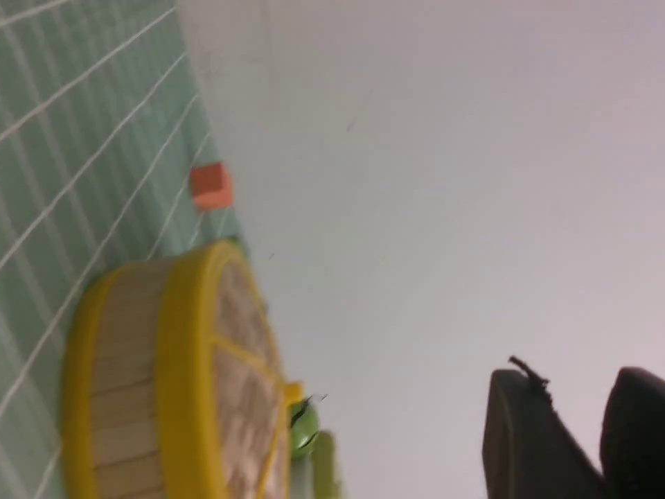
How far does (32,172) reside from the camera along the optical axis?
14.16 inches

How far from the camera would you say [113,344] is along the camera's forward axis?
0.36 m

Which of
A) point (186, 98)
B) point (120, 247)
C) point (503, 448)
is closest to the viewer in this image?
point (503, 448)

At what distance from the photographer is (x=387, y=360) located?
896mm

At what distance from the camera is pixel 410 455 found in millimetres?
965

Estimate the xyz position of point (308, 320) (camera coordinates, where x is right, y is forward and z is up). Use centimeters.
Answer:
(-3.3, 86.8, -9.9)

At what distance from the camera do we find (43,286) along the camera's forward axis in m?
0.35

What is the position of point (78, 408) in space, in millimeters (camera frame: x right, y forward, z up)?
(-139, 342, -87)

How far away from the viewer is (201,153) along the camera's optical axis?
0.72 metres

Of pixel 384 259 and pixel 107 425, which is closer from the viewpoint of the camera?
pixel 107 425

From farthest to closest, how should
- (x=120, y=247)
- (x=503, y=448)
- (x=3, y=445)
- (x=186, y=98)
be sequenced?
(x=186, y=98), (x=120, y=247), (x=3, y=445), (x=503, y=448)

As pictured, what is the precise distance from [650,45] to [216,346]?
620 mm

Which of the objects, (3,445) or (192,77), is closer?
(3,445)

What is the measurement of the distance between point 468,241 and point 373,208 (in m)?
0.13

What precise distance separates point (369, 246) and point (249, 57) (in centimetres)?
27.9

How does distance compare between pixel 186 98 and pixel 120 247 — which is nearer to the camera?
pixel 120 247

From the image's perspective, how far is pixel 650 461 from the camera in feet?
0.32

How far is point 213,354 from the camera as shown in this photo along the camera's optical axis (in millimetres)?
355

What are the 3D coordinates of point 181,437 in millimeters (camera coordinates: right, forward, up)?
(-80, 330, -100)

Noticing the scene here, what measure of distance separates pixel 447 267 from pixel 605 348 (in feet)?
0.85

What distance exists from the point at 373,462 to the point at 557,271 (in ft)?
1.34

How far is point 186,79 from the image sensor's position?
28.71 inches

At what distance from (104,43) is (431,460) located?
75.4cm
